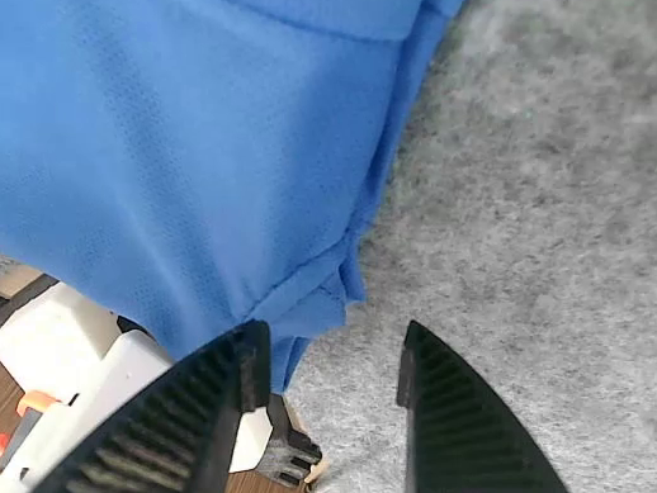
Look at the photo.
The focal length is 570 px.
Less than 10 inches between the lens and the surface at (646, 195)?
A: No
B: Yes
B
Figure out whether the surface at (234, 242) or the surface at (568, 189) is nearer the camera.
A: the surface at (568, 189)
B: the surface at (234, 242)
A
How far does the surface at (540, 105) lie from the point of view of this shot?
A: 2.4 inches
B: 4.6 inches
B
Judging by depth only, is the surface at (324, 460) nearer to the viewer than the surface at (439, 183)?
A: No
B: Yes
A
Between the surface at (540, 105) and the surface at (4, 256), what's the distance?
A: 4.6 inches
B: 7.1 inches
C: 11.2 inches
B
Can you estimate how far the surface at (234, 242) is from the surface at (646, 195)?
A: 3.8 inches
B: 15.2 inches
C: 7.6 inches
A
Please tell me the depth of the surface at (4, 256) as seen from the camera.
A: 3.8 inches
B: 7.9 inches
B
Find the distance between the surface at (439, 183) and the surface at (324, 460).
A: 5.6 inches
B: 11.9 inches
A
